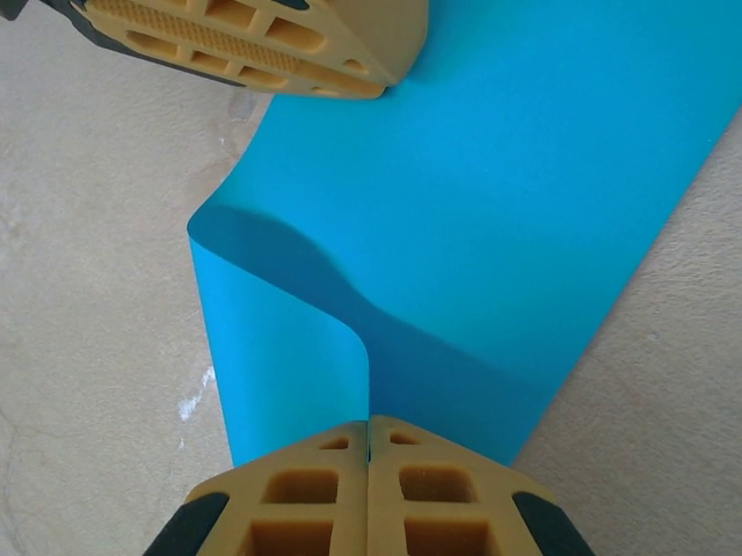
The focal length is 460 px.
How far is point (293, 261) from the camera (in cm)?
11.7
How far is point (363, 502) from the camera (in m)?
0.062
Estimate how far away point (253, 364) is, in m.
0.114
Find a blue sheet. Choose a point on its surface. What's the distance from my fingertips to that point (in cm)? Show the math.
Where the fingertips would meet: pixel (371, 439), depth ≈ 9.4 cm
Blue sheet: pixel (415, 254), depth ≈ 10.4 cm
Forward = object depth - fingertip depth = 10.4 - 9.4 = 1.0 cm
Right of the fingertips ≈ 1.0 cm
Down from the fingertips ≈ -3.9 cm
Total distance = √(forward² + right² + down²) = √(1.0² + 1.0² + (-3.9)²) = 4.1 cm
